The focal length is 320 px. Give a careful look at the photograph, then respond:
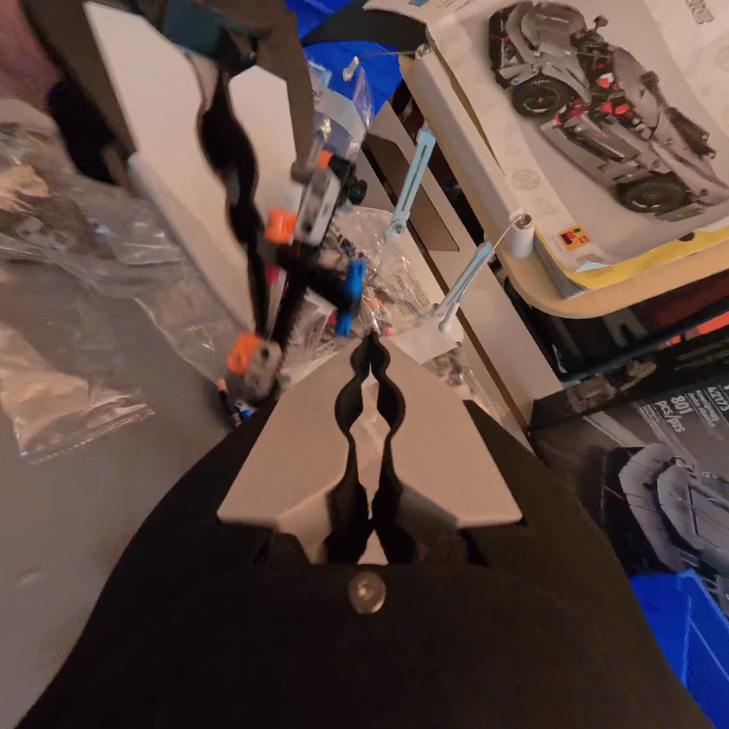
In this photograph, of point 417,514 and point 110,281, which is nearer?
point 417,514

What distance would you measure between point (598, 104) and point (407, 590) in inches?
13.35

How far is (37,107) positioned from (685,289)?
1318 mm

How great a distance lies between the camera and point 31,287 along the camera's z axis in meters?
0.210

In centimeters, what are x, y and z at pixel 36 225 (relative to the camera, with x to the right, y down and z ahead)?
(-21.8, -9.2, 22.0)

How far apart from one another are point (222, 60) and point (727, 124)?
318mm

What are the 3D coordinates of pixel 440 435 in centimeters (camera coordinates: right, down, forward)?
(2.0, 1.9, 8.3)

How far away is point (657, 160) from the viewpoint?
221mm

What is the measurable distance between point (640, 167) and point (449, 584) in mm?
303

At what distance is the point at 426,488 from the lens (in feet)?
0.225

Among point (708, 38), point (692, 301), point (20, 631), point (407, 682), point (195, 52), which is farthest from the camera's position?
point (692, 301)

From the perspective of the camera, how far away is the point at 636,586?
298 millimetres

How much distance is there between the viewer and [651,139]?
0.225m

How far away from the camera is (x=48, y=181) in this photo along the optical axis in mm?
232

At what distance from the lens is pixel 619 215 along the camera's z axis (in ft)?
0.709

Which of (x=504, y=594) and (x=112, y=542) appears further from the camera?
(x=112, y=542)

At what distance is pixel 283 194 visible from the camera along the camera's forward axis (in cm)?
13.2

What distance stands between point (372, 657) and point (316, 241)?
0.362 feet

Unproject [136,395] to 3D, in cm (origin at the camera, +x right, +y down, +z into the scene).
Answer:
(-14.9, 2.1, 21.4)

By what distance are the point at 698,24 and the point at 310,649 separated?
0.419m

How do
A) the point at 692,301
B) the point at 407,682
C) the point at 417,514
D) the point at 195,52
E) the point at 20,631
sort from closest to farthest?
1. the point at 407,682
2. the point at 417,514
3. the point at 195,52
4. the point at 20,631
5. the point at 692,301

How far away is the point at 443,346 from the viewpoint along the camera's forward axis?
14.39 inches

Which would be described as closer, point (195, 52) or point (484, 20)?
point (195, 52)
